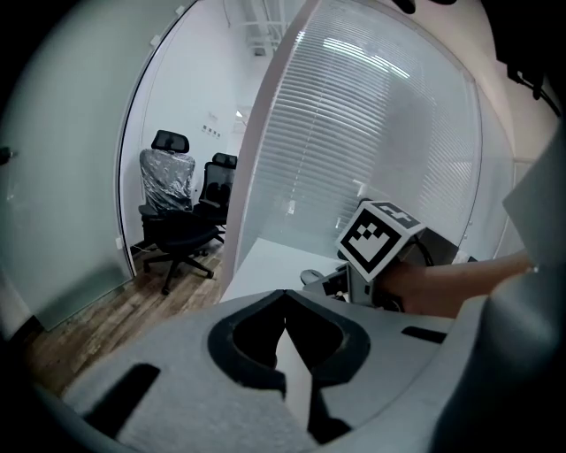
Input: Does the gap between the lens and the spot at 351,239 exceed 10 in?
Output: no
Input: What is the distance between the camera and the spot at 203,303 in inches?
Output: 34.5 in
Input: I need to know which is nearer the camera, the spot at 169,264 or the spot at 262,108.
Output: the spot at 262,108
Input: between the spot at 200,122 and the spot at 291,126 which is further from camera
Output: the spot at 200,122
